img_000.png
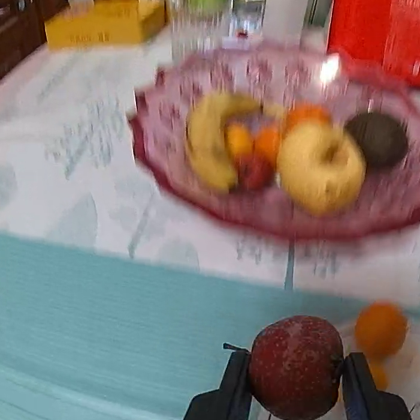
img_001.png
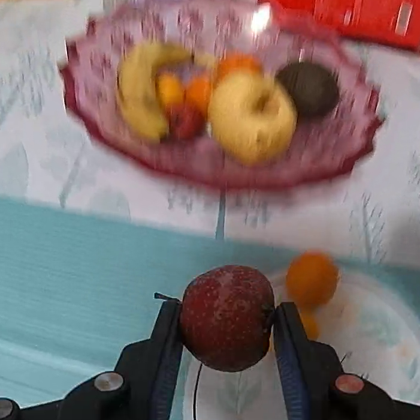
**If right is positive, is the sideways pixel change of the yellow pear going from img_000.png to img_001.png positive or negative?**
Negative.

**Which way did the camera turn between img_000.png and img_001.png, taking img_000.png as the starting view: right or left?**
Right.

